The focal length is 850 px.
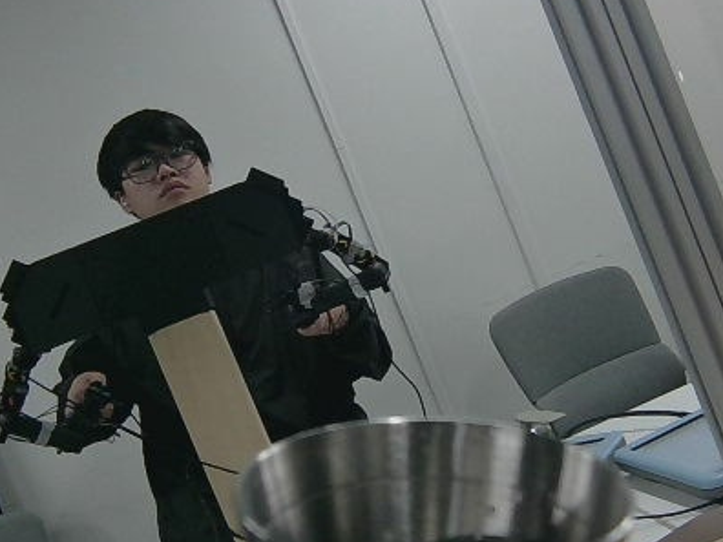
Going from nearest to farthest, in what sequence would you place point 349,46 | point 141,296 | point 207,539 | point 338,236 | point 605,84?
point 605,84, point 141,296, point 338,236, point 207,539, point 349,46

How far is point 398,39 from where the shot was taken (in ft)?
8.52

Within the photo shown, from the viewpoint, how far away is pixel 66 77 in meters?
2.43

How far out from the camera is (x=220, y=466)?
3.856ft

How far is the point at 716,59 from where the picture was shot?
2.76m

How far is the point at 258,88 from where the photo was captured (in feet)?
8.26

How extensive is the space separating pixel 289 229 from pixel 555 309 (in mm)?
1222

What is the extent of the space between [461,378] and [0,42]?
5.403ft

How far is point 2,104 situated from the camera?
7.859 ft

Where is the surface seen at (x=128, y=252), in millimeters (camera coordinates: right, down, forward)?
(-321, -25, 1167)

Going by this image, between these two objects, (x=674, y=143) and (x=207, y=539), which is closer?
(x=674, y=143)

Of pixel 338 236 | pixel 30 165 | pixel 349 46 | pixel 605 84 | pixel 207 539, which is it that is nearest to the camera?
pixel 605 84

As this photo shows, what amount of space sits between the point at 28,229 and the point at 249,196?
1422 mm

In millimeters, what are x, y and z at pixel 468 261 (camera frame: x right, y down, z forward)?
(325, -27, 2590)

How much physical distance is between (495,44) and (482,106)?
0.652 feet

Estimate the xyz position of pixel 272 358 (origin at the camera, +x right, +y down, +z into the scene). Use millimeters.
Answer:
(-159, 158, 1518)

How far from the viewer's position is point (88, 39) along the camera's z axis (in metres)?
2.45

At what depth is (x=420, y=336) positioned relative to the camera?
2.55m

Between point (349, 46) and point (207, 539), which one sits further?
point (349, 46)

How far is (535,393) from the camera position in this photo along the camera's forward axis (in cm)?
219.4

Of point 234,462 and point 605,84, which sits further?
point 234,462

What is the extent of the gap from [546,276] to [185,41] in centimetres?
129.1

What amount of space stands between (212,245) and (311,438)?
0.89m
